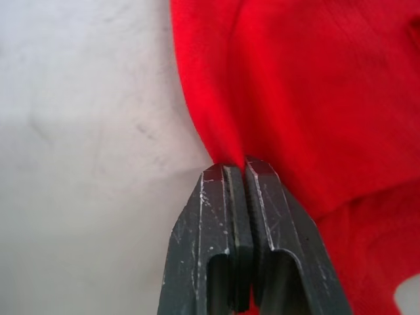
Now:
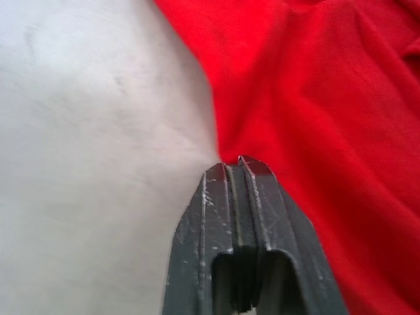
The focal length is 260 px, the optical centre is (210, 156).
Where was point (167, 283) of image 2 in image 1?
on the gripper
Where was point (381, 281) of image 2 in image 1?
out of view
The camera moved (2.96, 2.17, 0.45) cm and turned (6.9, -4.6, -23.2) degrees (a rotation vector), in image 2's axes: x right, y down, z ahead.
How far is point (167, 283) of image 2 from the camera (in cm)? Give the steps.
Same point in image 1: it moves with the camera, so can't triangulate
Depth by eye ~ 5.4 cm
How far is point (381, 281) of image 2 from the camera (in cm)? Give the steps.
Same point in image 1: out of view, so can't triangulate
Depth by eye ~ 8.5 cm
